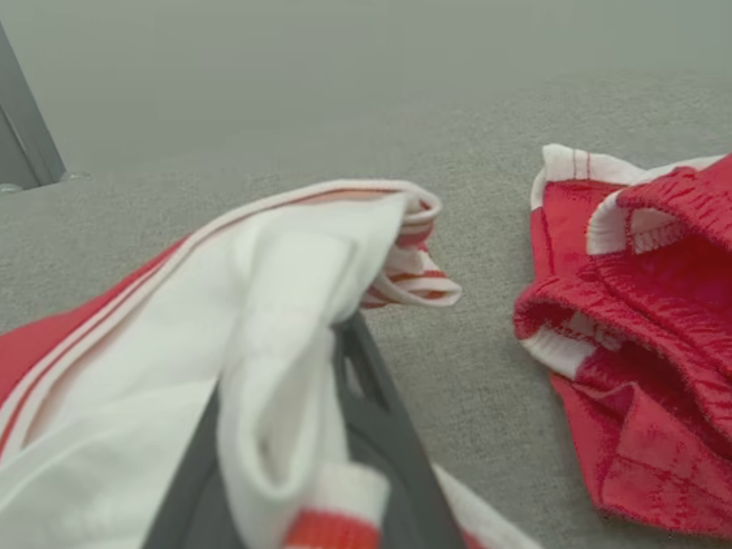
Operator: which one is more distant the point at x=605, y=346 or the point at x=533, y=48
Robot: The point at x=533, y=48
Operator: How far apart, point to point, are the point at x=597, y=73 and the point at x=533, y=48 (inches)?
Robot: 11 inches
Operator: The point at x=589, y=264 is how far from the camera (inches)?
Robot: 9 inches
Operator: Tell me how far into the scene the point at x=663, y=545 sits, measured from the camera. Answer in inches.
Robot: 7 inches
